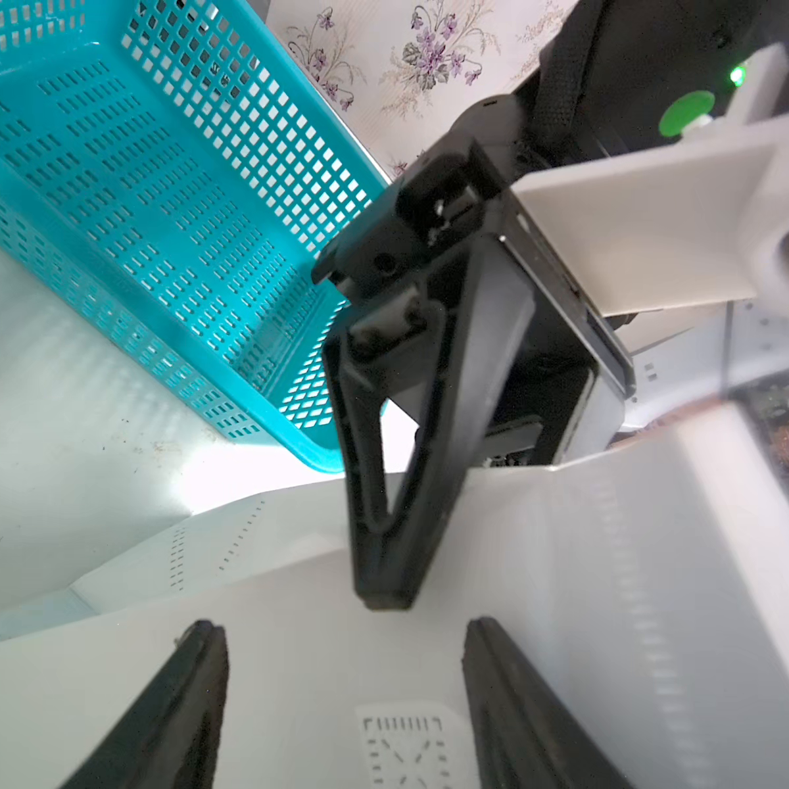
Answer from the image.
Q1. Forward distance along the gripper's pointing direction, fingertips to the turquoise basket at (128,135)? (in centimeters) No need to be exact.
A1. The turquoise basket at (128,135) is 34 cm ahead.

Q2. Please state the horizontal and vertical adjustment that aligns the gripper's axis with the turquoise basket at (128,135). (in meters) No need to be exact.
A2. Move 0.18 m left and 0.10 m up.

